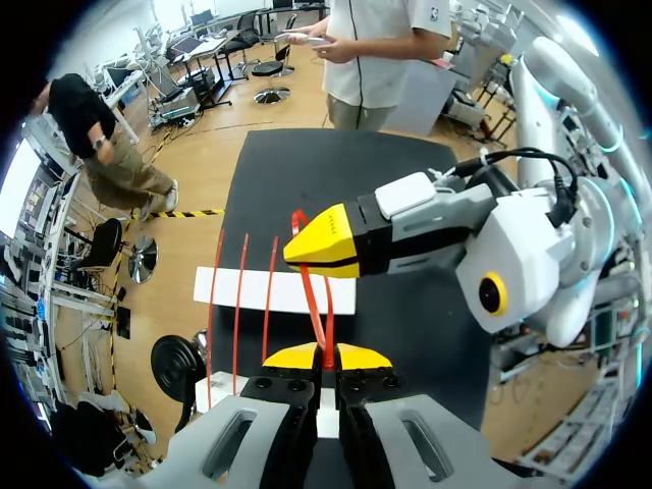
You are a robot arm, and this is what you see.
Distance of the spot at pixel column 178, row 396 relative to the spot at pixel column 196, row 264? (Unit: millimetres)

856

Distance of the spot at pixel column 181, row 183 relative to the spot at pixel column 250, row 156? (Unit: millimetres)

1344

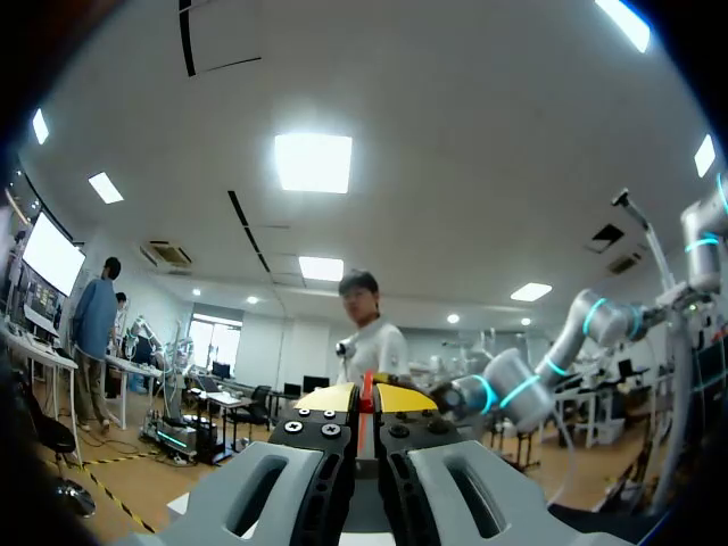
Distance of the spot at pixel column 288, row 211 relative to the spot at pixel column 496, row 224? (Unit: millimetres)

2209

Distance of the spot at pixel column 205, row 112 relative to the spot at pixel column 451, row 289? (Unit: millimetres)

3988

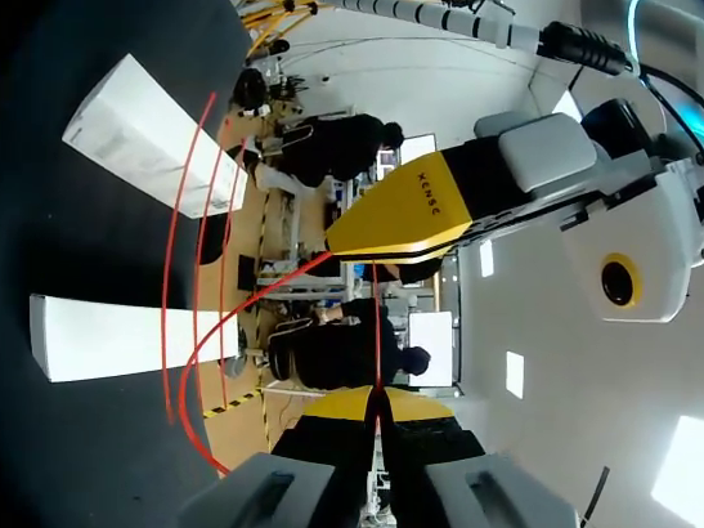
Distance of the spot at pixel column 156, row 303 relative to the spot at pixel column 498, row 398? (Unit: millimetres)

4501

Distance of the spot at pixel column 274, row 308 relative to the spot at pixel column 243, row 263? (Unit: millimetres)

601

